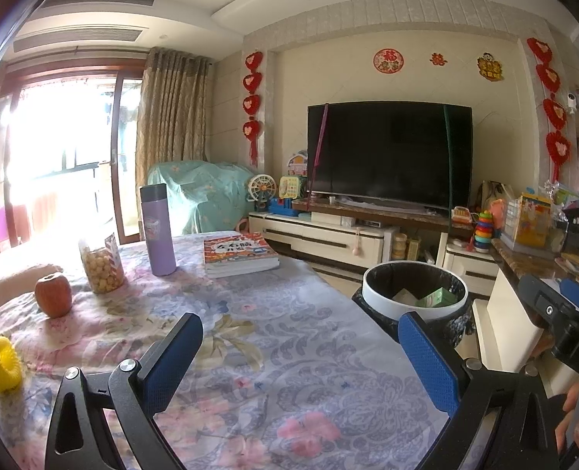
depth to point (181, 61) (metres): 1.81
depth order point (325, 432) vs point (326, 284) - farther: point (326, 284)
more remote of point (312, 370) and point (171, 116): point (171, 116)
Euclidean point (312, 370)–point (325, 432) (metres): 0.07
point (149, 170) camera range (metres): 1.87
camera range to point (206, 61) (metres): 2.04
